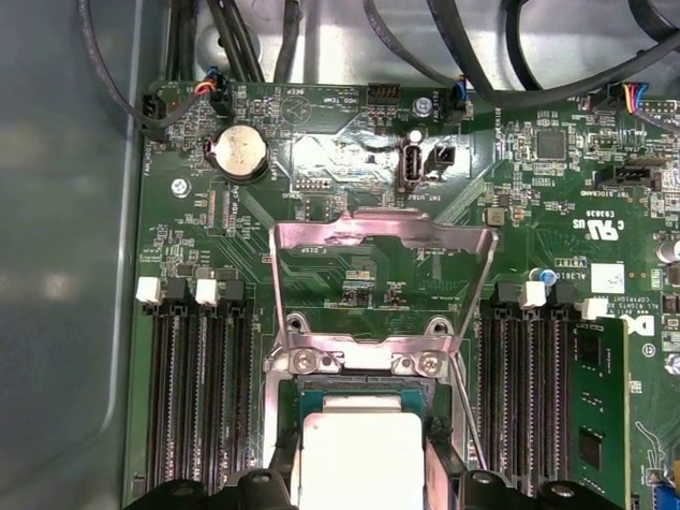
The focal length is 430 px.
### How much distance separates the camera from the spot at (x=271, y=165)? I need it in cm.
About 17.0cm.

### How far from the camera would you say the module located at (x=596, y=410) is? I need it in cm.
Approximately 14.4cm.

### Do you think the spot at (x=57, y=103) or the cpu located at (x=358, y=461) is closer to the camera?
The spot at (x=57, y=103) is closer to the camera.

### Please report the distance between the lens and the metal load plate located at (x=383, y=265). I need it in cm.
It's about 16.8cm away.

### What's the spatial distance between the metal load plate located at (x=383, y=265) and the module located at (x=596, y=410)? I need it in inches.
Around 3.5in.

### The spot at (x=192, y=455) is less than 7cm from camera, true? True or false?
False.

